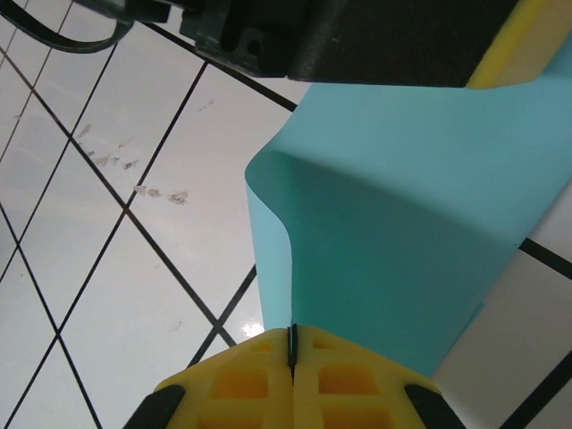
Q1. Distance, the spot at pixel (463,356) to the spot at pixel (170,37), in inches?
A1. Approximately 8.9 in.

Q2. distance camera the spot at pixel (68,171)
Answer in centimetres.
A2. Approximately 25.8 cm.

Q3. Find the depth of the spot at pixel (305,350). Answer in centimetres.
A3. Approximately 7.7 cm.

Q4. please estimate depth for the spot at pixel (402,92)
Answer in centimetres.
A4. Approximately 13.1 cm.

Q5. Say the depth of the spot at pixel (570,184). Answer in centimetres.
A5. Approximately 10.1 cm.

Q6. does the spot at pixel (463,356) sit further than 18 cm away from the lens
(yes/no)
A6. No.

